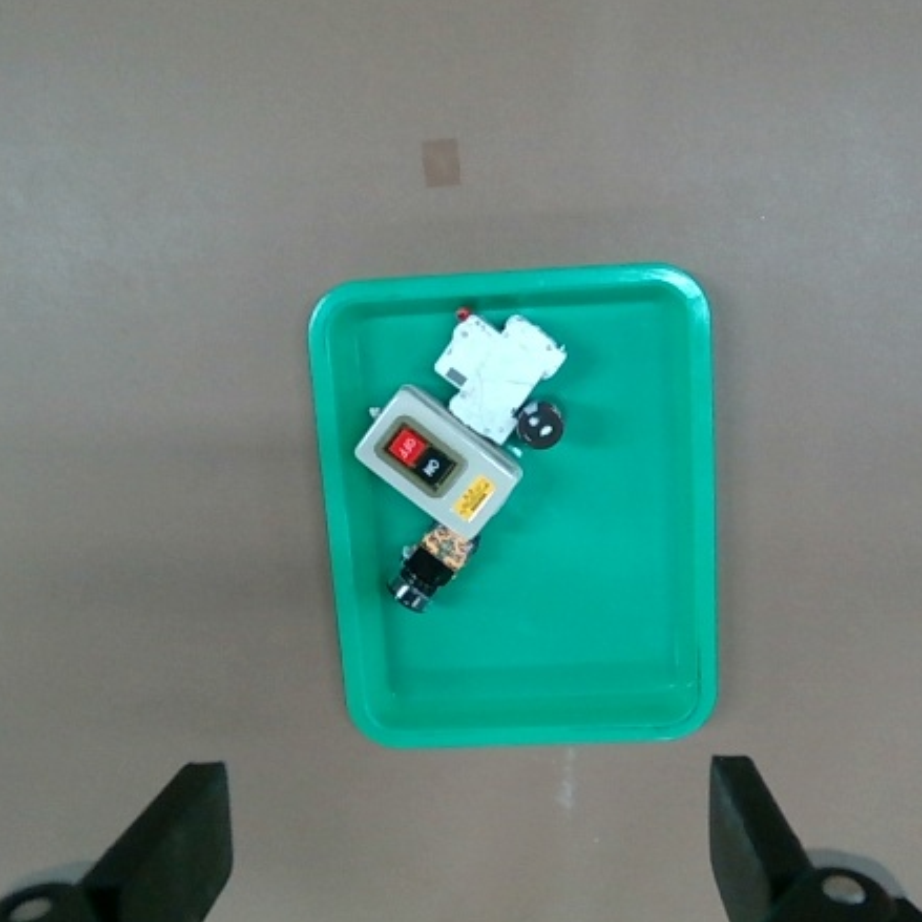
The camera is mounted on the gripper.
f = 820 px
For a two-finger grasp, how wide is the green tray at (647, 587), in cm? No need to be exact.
26 cm
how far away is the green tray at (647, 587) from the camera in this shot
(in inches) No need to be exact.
23 in
